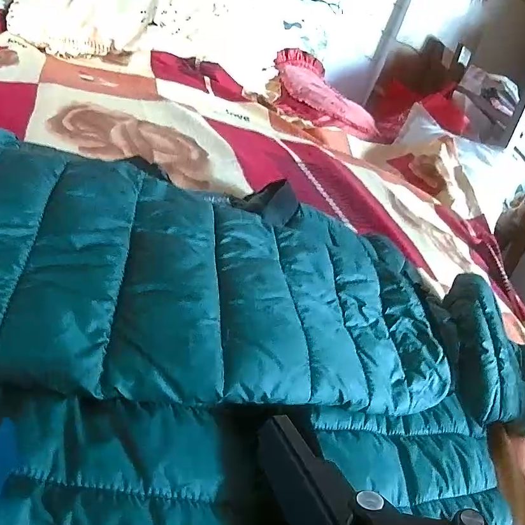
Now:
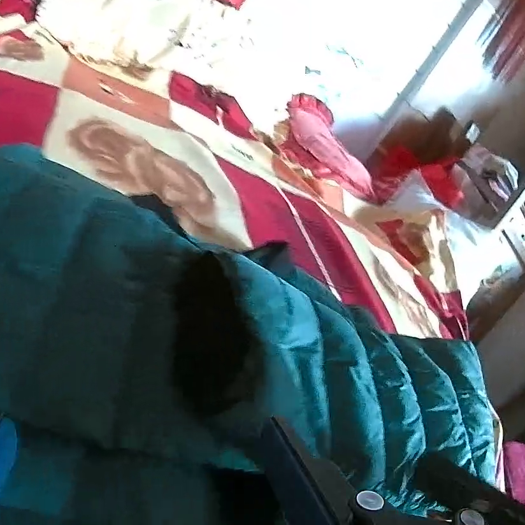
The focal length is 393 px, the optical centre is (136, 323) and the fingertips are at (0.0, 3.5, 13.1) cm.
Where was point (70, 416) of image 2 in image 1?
[56, 371]
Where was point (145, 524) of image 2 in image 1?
[148, 478]
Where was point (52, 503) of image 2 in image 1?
[43, 465]
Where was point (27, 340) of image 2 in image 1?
[4, 302]
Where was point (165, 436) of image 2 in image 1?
[161, 379]
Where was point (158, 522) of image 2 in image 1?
[163, 475]
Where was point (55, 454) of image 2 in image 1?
[44, 411]
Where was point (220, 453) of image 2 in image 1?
[225, 390]
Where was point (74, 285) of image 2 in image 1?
[49, 244]
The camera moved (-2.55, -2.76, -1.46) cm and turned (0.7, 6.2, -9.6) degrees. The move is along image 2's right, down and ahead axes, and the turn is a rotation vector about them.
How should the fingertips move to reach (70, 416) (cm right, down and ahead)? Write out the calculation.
In image 1: (56, 371)
Lens distortion: small
Corrected for the turn = (56, 371) rotated by (-0.7, -6.2, 9.6) degrees = (3, 359)
Shift in x = 3 - 70 = -67 px
Pixels from centre = 3 - 136 = -133 px
Depth = (focal length * move right - pixels from centre * move ahead) / shift = (393 * (-2.55) - (-133) * (-1.46)) / (-67) = (-1002.15 - 194.18) / (-67) = -1196.33 / (-67) = 17.9 cm
Right of the camera = (x - centre x) * depth / focal length = (70 - 136) * 17.9 / 393 = -3.0 cm
Down from the camera = (y - centre y) * depth / focal length = (416 - 323) * 17.9 / 393 = 4.2 cm
Offset = (right, down, depth) - fingertips = (-3.0, 4.2, 17.9) - (0.0, 3.5, 13.1) = (-3.0, 0.7, 4.8) cm
Is that point where the fingertips would close? no
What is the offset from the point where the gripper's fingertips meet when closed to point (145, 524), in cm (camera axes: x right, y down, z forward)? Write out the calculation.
In image 1: (148, 478)
Lens distortion: noticeable, but triangulation still works here
Corrected for the turn = (148, 478) rotated by (-0.7, -6.2, 9.6) degrees = (79, 481)
Shift in x = 79 - 145 = -66 px
Pixels from centre = 79 - 136 = -57 px
Depth = (focal length * move right - pixels from centre * move ahead) / shift = (393 * (-2.55) - (-57) * (-1.46)) / (-66) = (-1002.15 - 83.22) / (-66) = -1085.37 / (-66) = 16.4 cm
Right of the camera: about 0.4 cm
Down from the camera: about 9.2 cm
Offset = (right, down, depth) - fingertips = (0.4, 9.2, 16.4) - (0.0, 3.5, 13.1) = (0.4, 5.7, 3.3) cm
Is that point where the fingertips would close? no
